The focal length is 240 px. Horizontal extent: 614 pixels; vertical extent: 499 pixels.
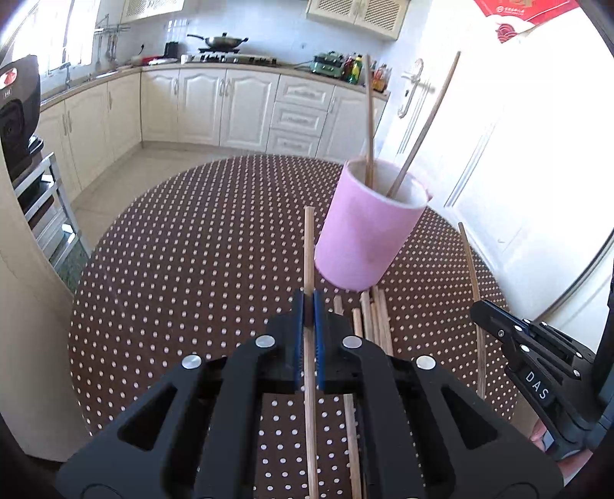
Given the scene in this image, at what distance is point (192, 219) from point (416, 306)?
0.889 ft

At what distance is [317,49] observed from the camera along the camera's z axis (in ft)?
5.290

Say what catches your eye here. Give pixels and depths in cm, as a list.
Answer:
- tall pink cylinder holder (365,234): 19.7 cm
- round table (191,268): 20.4 cm

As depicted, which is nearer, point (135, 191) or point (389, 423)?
point (389, 423)

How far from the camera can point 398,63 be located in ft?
4.301

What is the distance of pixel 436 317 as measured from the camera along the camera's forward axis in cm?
22.6

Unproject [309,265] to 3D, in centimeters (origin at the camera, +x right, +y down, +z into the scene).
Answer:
(0.0, 1.6, 13.3)

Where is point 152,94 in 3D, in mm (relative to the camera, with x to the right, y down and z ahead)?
(-1263, -1148, 1335)

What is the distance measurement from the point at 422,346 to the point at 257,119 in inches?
70.62

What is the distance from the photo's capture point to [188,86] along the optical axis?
1.357 meters

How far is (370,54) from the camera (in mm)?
1598

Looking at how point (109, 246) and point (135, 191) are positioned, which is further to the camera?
point (135, 191)

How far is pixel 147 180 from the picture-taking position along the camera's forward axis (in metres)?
1.341

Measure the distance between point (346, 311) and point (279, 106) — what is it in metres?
1.696

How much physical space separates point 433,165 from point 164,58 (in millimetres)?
2219

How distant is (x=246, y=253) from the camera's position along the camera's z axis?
235mm

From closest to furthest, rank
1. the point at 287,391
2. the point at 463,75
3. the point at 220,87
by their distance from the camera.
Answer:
the point at 287,391, the point at 463,75, the point at 220,87

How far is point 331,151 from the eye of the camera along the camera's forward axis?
179.4 cm
